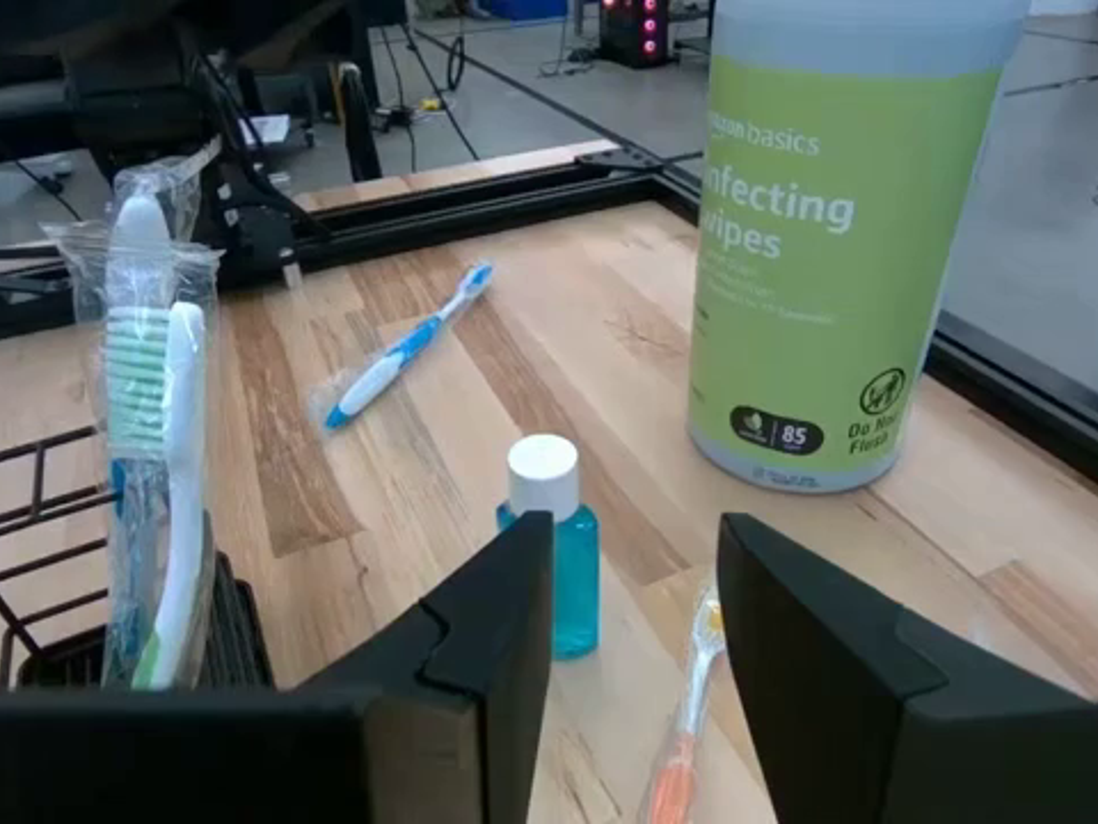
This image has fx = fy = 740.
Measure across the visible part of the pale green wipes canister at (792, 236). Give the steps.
Actual span ≈ 9.5 cm
Endpoints: (701, 229), (949, 248)
Span in the image = √((949 − 701)² + (248 − 229)²) = 249 px
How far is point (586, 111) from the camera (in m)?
4.015
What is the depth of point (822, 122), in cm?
25.1
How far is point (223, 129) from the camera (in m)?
0.479
